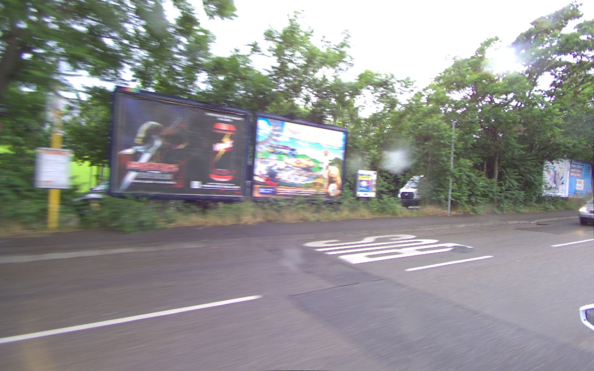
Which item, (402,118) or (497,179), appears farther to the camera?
(497,179)

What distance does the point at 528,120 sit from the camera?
640 inches

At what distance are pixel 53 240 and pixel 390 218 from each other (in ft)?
32.9

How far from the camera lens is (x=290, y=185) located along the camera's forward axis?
420 inches

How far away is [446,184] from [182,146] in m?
11.4

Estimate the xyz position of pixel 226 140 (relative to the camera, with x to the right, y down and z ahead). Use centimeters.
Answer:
(-227, -142, 948)

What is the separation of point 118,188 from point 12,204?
6.83 ft

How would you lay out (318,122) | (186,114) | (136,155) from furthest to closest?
(318,122) > (186,114) > (136,155)

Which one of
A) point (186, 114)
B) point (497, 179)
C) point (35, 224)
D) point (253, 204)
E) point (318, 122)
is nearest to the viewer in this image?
point (35, 224)

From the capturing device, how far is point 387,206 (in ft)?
41.9

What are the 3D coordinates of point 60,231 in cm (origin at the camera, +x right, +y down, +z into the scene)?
(-542, 96, 692)

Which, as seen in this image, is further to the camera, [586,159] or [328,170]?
[586,159]

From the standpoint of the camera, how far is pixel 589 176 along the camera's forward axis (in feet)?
79.9

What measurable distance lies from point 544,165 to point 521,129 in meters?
4.17

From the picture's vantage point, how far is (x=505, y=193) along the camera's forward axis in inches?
639

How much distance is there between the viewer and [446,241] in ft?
27.4

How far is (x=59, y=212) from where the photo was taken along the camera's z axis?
23.7ft

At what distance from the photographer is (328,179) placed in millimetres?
11503

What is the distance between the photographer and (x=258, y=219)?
31.3 ft

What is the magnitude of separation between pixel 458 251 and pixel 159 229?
7.39 m

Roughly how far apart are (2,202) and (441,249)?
9.99 metres

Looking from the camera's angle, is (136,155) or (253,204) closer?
(136,155)

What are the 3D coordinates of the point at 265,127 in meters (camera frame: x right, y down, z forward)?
(-1.10, -1.90, 10.05)
